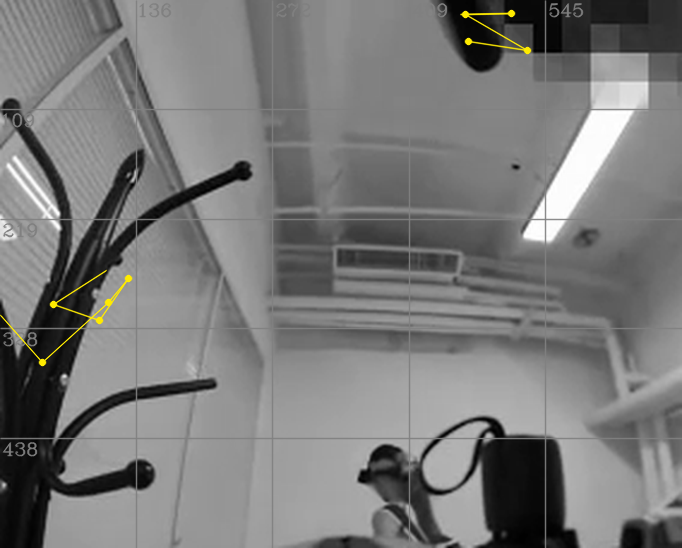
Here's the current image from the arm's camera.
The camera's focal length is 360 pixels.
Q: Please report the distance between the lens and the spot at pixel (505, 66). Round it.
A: 2.0 m
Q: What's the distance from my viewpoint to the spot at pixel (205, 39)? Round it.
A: 1.5 m
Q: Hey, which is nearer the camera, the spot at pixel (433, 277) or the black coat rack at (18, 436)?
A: the black coat rack at (18, 436)
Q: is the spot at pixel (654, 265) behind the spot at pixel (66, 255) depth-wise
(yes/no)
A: yes
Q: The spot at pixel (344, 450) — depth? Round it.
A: 2.4 m
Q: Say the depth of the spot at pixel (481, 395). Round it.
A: 2.8 m
